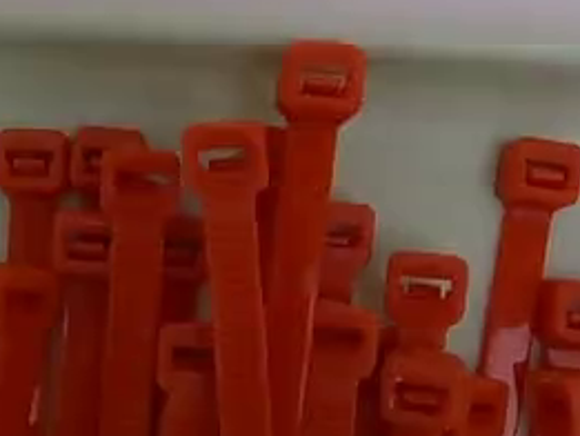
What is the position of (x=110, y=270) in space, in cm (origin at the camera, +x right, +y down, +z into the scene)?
(-2.2, 0.6, 10.3)

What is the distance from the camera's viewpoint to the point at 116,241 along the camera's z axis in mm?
103

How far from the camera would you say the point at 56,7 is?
0.11 metres

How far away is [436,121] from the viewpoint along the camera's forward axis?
116 mm

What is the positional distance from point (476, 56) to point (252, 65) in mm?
29

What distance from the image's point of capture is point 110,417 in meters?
0.10

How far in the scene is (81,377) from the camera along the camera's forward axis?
104 mm

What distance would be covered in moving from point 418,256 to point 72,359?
0.04 metres

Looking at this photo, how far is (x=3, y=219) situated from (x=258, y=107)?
3.6 cm

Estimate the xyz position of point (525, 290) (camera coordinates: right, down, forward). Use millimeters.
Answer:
(29, 9, 115)

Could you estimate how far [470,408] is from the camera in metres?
0.11

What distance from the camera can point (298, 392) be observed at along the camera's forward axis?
0.329ft

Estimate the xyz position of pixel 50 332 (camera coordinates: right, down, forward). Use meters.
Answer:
(-0.030, 0.014, 0.105)

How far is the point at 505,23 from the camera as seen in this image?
12.0 centimetres

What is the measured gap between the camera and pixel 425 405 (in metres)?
0.10

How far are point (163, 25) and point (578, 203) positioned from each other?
58 millimetres

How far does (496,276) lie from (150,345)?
0.148 ft
